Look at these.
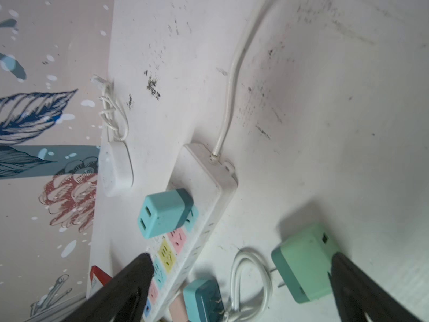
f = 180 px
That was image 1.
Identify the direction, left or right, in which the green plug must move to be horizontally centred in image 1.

left

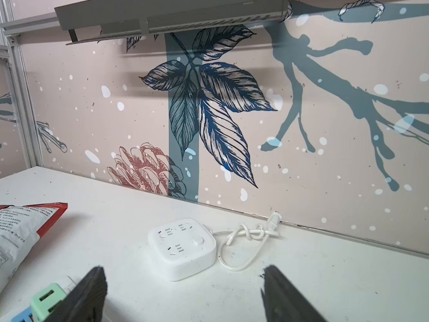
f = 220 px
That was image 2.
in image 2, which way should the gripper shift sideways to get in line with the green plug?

left

